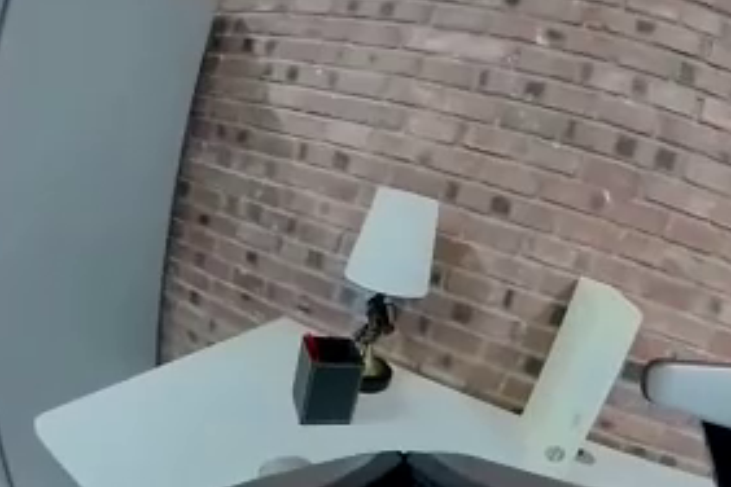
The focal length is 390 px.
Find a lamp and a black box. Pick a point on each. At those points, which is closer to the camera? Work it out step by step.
Lamp: pixel (392, 260), depth ≈ 67.6 cm
Black box: pixel (327, 363), depth ≈ 57.0 cm
Compare the depths: 57.0 < 67.6
Closer to the camera: black box
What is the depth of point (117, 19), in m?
0.611
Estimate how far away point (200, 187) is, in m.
0.992
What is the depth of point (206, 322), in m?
1.043
